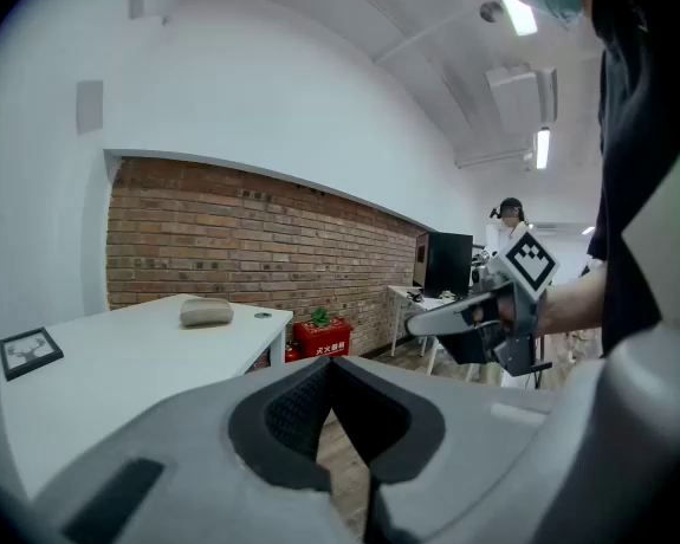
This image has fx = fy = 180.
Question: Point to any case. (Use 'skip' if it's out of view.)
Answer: (205, 312)

